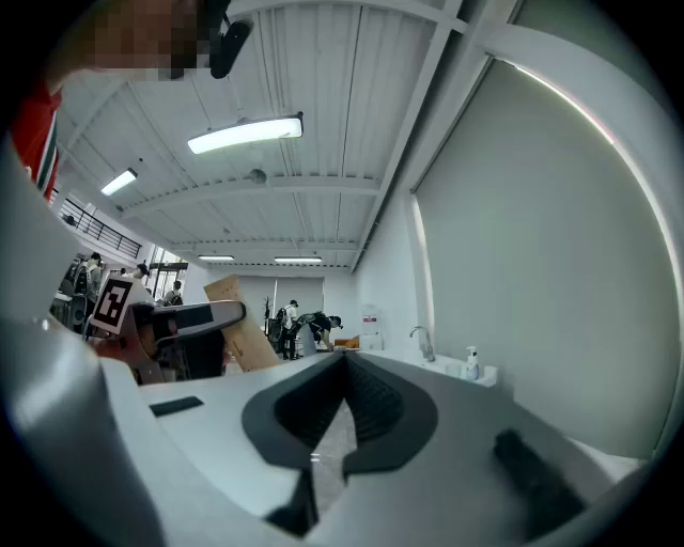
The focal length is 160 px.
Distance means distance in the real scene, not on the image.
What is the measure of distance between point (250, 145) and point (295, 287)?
14.368ft

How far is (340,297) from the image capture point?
5041mm

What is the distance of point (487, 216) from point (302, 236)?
3.390 metres

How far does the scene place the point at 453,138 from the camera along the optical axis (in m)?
0.945

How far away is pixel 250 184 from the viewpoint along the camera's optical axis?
185.4 cm

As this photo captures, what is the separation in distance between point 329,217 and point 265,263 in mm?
3219

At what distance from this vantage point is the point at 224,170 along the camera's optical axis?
1.668 metres

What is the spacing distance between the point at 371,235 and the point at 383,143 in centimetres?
192.0

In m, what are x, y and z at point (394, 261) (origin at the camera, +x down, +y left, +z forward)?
(-0.142, -0.634, 1.949)

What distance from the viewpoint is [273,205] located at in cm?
250.9

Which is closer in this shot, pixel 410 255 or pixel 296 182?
pixel 410 255

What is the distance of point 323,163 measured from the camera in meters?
1.779

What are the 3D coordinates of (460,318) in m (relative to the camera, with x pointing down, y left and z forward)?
(0.337, -0.845, 1.001)

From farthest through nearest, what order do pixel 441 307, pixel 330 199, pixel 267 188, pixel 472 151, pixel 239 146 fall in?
pixel 330 199 > pixel 267 188 > pixel 239 146 > pixel 441 307 > pixel 472 151

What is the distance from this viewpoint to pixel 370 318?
2.331m

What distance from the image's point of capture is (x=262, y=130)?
1.037 m

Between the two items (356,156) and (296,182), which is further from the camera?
(296,182)

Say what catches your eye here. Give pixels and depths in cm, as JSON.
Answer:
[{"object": "sink counter", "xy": [450, 368], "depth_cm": 63.0}]
